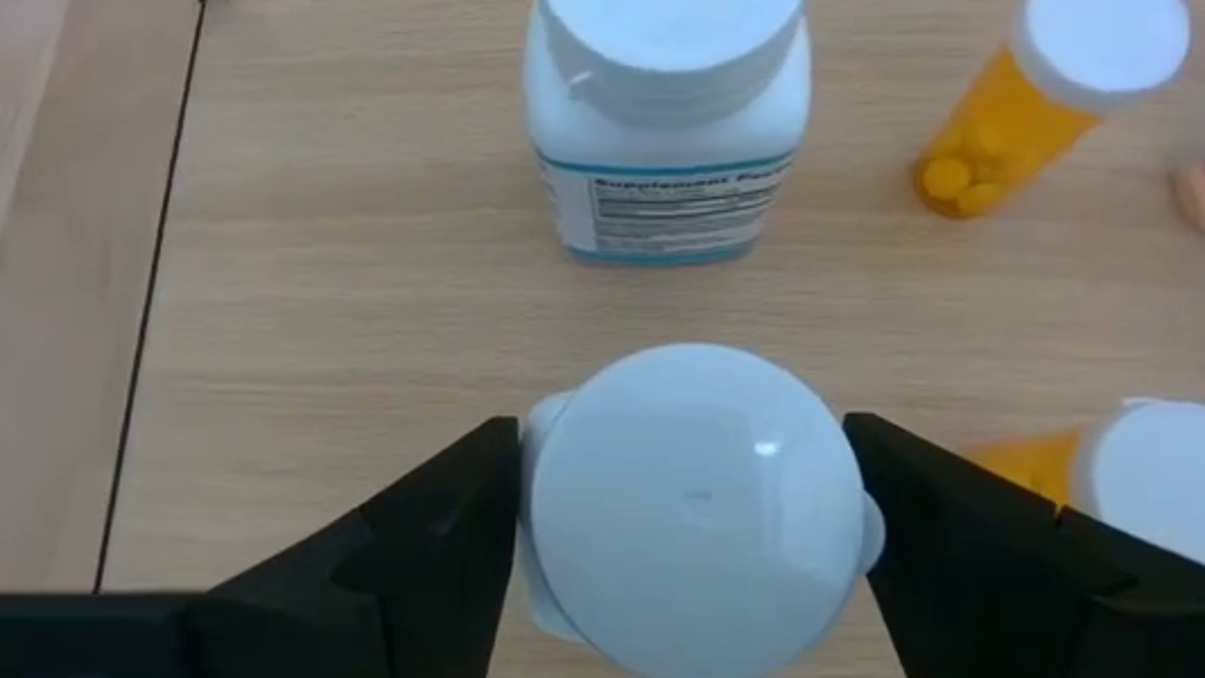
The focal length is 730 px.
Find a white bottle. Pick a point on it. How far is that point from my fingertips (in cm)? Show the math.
Where the fingertips would meet: at (679, 444), depth ≈ 10.9 cm
White bottle: at (665, 62), depth ≈ 10.0 cm
Ahead = object depth − fingertip depth = 10.0 − 10.9 = -0.9 cm
Right of the fingertips ≈ -0.3 cm
Down from the fingertips ≈ -5.4 cm
Total distance = √(ahead² + right² + down²) = √((-0.9)² + (-0.3)² + (-5.4)²) = 5.5 cm
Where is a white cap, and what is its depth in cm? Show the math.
Pixel: (1104, 23)
Edge pixels: (1024, 1), (1178, 67)
Size in the image = √((1178 − 1024)² + (67 − 1)²) = 168 px
Actual size ≈ 2.7 cm
Depth = focal length × actual size / size in the image = 730 × 2.7 / 168 = 11.7 cm
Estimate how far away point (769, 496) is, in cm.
8.3
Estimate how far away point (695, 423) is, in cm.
8.6
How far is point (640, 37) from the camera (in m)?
0.100
